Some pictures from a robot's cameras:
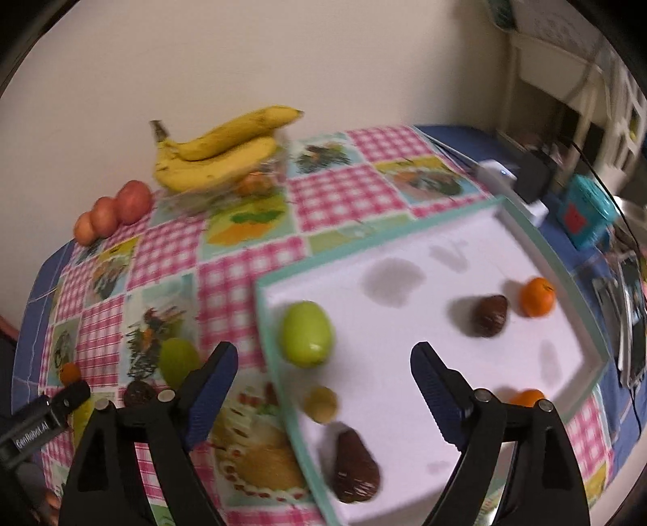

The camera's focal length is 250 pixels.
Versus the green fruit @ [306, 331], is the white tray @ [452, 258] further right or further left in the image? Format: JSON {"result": "right"}
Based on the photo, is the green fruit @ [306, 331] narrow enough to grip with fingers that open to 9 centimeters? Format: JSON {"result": true}
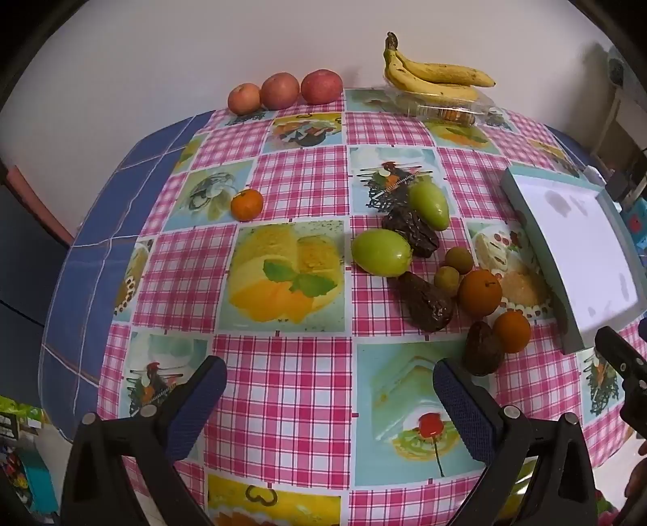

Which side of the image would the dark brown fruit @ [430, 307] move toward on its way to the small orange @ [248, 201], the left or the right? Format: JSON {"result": "left"}
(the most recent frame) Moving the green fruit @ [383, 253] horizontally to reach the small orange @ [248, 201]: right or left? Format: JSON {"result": "left"}
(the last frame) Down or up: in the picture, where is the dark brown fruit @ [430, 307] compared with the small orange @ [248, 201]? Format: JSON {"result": "down"}
